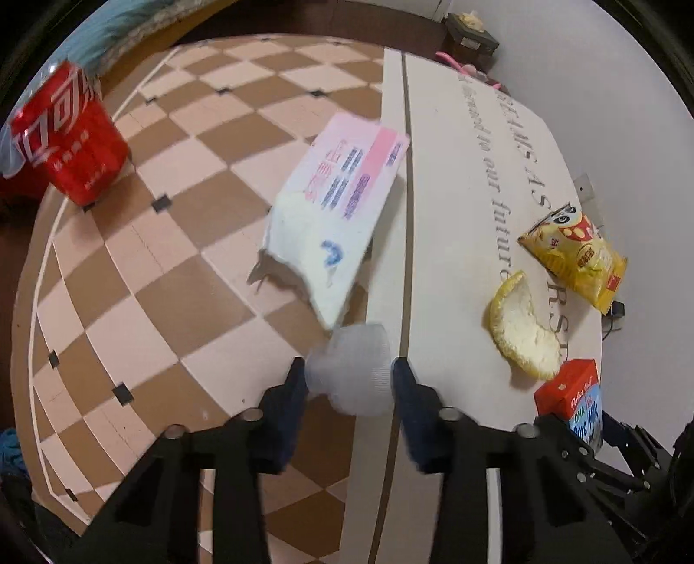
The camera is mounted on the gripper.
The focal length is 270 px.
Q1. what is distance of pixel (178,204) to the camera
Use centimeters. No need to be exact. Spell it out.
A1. Thirteen centimetres

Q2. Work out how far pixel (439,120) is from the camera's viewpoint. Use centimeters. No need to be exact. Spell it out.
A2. Eighteen centimetres

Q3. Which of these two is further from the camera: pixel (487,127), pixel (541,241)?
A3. Pixel (487,127)

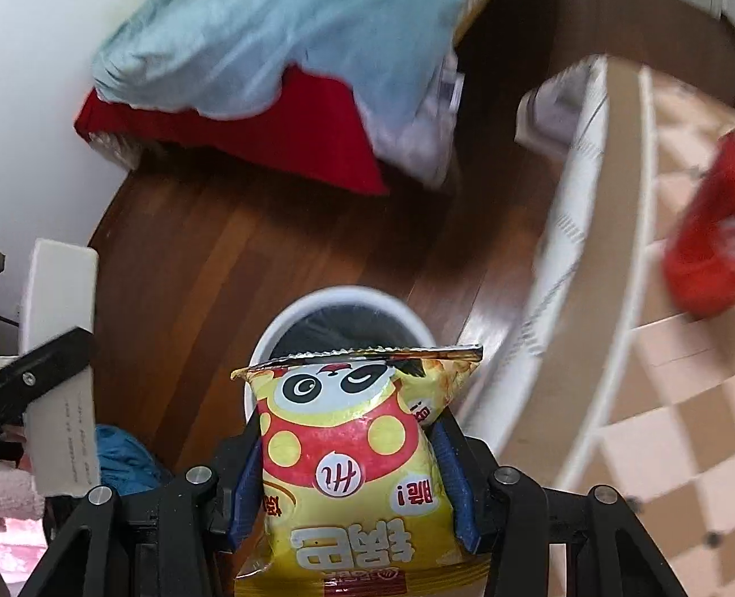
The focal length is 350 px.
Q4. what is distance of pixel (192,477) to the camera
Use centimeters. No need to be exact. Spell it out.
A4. Seven centimetres

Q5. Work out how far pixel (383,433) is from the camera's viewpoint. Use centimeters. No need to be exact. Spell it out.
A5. Eight centimetres

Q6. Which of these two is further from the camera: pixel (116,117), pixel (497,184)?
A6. Pixel (116,117)

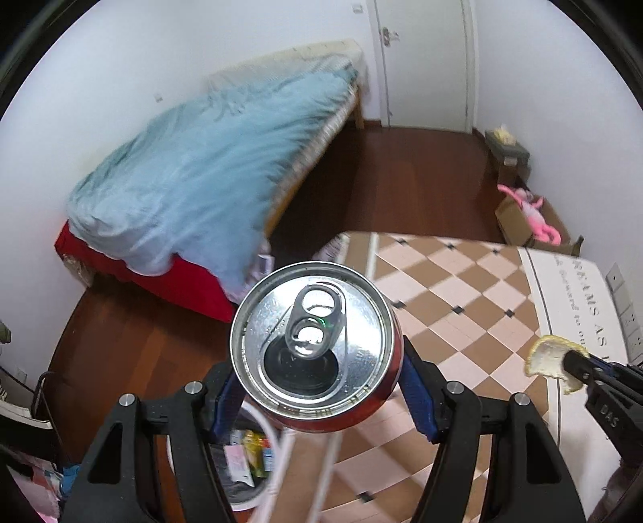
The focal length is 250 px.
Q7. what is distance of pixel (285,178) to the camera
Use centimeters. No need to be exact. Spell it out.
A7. Fifty-four centimetres

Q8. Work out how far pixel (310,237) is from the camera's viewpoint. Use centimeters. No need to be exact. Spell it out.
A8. One hundred eleven centimetres

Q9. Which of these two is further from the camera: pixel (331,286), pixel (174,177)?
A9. Pixel (174,177)

